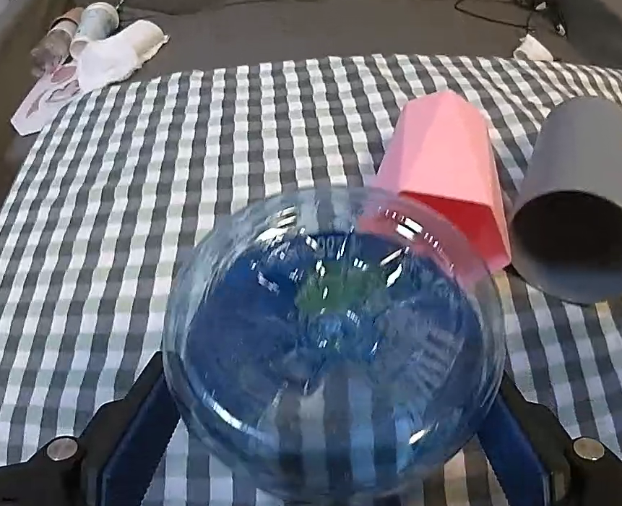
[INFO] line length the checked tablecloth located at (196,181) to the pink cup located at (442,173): 15.0 centimetres
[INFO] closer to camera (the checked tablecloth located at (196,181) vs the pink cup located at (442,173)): the pink cup
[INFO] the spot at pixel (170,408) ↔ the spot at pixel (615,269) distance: 20.3 centimetres
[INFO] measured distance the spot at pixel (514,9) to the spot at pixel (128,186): 101.2 centimetres
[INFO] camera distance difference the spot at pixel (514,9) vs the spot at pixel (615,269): 68.6 centimetres
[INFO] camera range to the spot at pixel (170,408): 9.6 centimetres
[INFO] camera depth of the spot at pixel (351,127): 28.4 centimetres
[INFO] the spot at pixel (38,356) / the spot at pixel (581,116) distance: 30.2 centimetres
